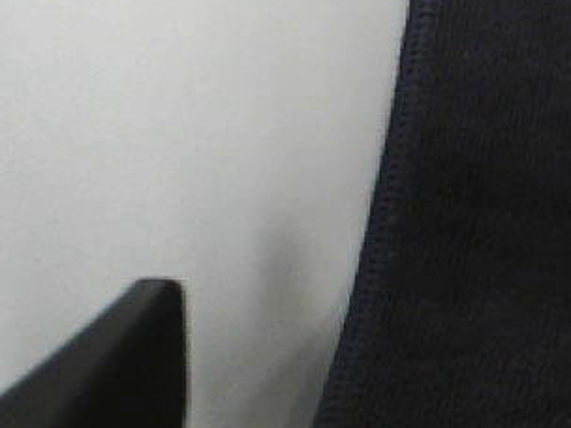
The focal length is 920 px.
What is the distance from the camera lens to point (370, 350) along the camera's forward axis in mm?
179

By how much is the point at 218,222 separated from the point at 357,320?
33 mm

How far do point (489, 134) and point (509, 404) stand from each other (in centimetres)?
5.1

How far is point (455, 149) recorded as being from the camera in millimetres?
182

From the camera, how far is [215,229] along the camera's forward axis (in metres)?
0.187

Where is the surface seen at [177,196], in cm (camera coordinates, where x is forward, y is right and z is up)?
(18.9, -2.1, 0.4)

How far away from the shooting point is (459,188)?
7.15 inches

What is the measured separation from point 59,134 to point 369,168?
0.206ft

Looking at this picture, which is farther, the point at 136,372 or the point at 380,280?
the point at 380,280

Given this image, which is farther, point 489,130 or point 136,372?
point 489,130

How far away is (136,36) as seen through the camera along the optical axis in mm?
193

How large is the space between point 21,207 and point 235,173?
0.139 ft

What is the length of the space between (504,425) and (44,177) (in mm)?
101

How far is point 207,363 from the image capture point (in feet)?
0.604

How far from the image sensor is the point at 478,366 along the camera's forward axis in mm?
177

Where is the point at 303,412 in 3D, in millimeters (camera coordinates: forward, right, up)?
(181, 4, -37)

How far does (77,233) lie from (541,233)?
0.091 m

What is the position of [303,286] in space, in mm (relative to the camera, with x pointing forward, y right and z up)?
(184, 4, -14)

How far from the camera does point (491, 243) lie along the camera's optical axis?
7.07 inches

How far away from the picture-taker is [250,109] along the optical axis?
0.189 m

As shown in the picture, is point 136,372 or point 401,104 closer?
point 136,372
